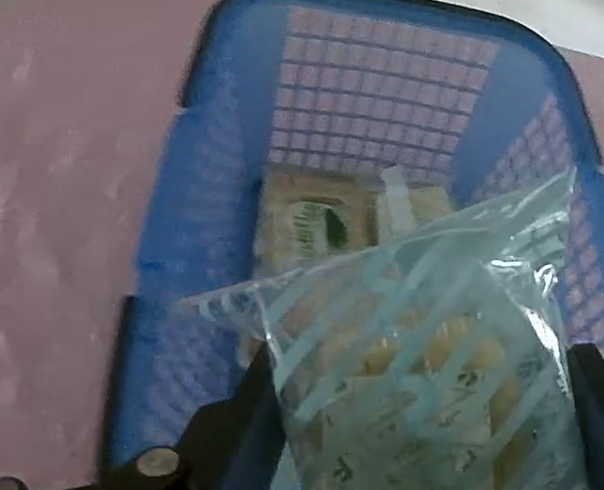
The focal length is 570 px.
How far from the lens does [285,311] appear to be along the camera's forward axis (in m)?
0.108

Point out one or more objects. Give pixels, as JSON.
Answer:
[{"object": "clear biscuit bag", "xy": [436, 370]}]

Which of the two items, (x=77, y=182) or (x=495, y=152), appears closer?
(x=495, y=152)

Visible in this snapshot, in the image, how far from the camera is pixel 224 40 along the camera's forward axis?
241mm

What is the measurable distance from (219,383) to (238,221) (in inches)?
3.72

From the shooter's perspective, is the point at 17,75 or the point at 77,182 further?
the point at 17,75

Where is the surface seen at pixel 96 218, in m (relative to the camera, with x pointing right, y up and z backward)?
(-0.123, 0.014, -0.324)

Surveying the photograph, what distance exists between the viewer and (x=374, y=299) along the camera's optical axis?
106mm

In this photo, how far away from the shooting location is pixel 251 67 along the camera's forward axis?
0.928 feet

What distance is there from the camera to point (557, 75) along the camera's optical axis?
25.2cm

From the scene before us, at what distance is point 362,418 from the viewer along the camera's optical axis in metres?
0.101

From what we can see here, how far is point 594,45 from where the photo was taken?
120.4 centimetres

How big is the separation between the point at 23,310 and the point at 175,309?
0.148m

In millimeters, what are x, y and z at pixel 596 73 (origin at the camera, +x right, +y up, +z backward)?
(262, 156, -450)

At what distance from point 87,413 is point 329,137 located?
0.672 ft

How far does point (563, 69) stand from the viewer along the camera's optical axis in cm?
25.2

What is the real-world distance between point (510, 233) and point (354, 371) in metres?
0.041
